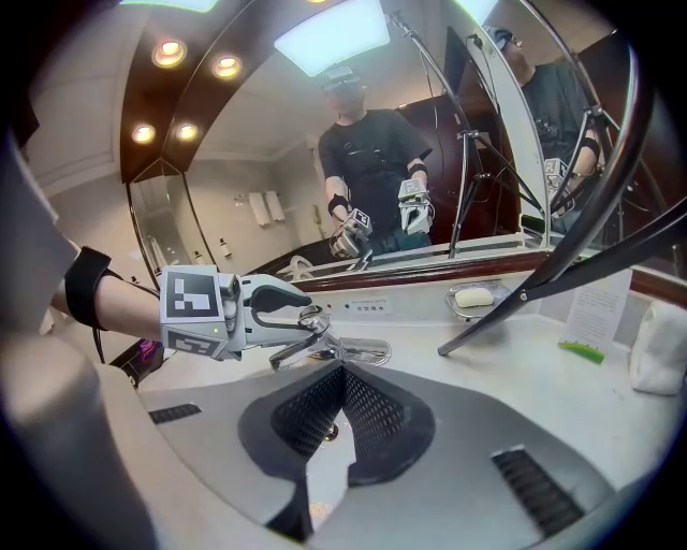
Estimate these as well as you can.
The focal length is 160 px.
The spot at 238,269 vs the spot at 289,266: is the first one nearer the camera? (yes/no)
Yes
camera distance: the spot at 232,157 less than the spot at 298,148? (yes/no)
Yes
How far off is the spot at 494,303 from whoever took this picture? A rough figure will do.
7 inches.
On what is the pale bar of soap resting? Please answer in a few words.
On a soap dish
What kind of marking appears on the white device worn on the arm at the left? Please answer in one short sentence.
It bears a black-and-white square marker pattern.
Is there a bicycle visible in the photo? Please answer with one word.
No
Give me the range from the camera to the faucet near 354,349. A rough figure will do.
Somewhere near 13 inches.
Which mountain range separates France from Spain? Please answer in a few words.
The Pyrenees
